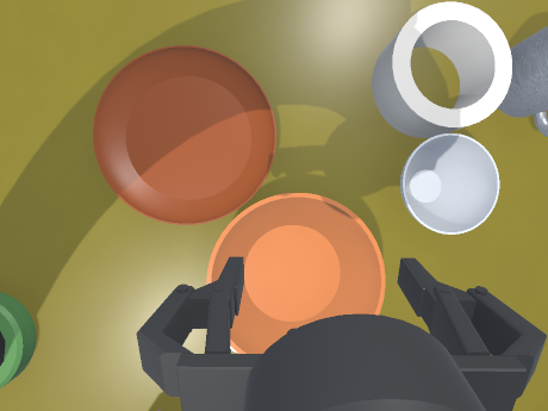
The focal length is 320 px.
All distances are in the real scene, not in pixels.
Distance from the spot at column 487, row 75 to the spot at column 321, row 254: 22 cm
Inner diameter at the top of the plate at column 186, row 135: 16 cm
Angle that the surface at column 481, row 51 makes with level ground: 90 degrees
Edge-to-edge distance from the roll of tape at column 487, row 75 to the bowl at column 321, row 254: 10 cm
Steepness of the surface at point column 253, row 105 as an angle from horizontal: 27 degrees
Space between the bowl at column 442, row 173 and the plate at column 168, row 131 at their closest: 11 cm
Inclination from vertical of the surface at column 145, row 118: 90 degrees
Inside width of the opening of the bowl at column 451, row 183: 8 cm
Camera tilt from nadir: 3 degrees
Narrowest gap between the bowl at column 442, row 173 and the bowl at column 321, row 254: 4 cm
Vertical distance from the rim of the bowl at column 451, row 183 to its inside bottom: 4 cm
